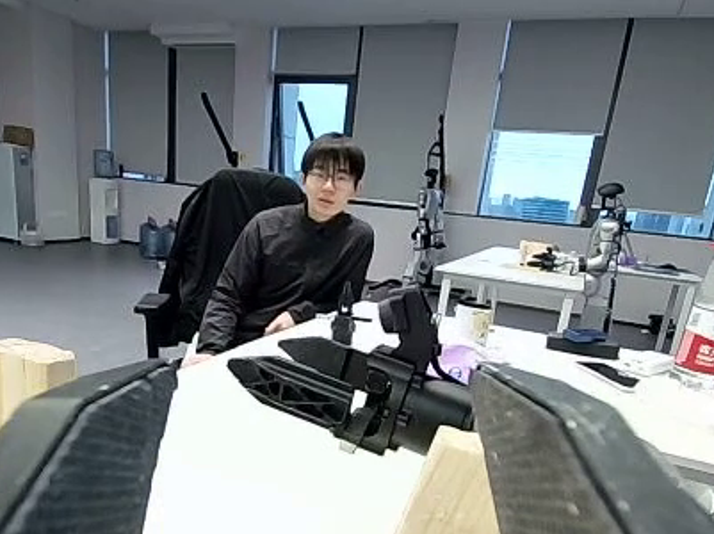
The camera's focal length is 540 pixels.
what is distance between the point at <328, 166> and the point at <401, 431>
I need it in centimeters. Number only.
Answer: 116.5
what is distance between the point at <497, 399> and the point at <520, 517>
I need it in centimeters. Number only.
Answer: 1.8
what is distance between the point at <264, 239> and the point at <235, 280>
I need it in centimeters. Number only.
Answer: 14.2
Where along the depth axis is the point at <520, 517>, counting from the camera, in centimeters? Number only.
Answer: 7.6
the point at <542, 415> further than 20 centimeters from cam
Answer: no
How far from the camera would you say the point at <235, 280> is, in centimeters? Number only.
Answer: 153.4
